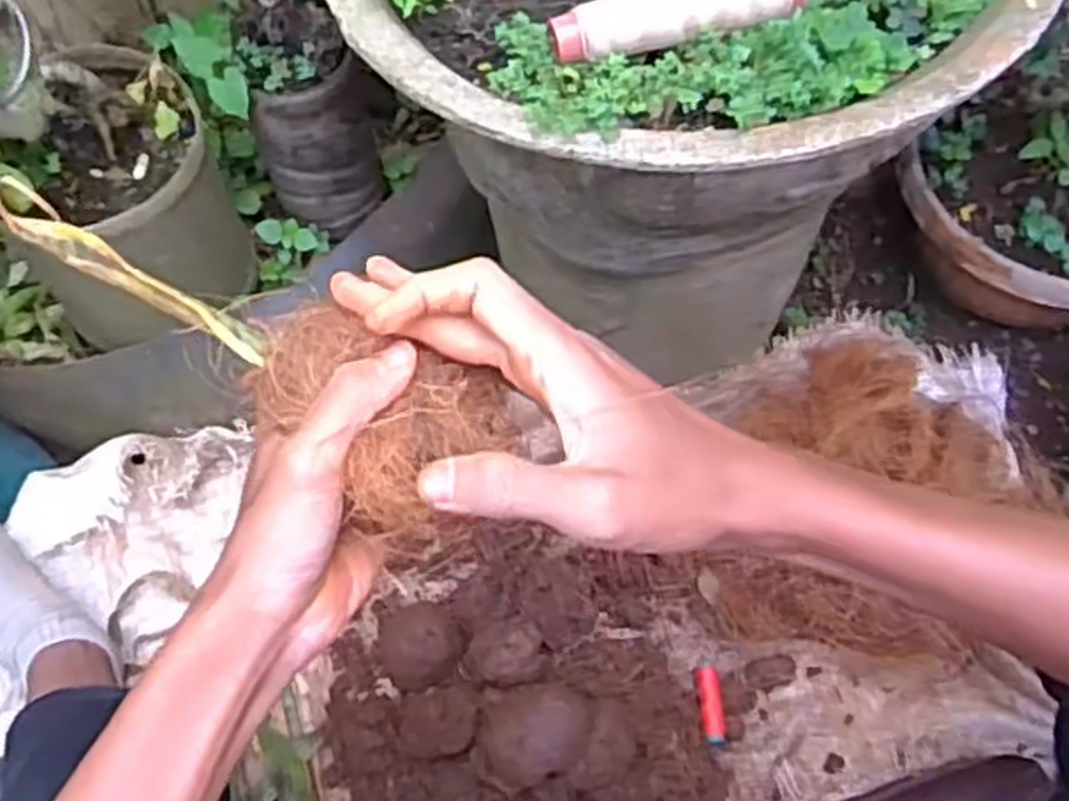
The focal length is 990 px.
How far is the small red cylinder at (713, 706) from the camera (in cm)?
75.6
